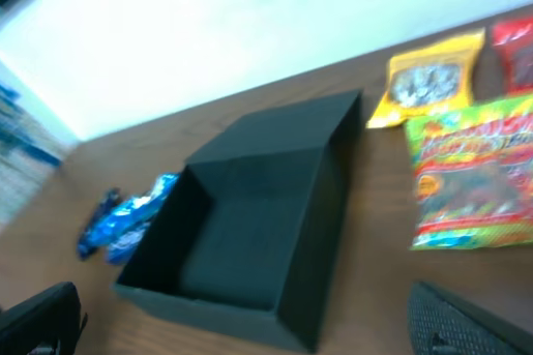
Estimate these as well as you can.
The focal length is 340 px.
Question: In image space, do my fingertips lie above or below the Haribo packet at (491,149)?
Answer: Below.

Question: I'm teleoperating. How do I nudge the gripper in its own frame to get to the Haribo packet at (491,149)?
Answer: Right 24.0 cm, then down 3.0 cm, then forward 23.3 cm.

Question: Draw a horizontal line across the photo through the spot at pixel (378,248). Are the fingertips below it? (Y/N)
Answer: Y.

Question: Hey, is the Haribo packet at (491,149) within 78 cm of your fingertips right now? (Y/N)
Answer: Y.

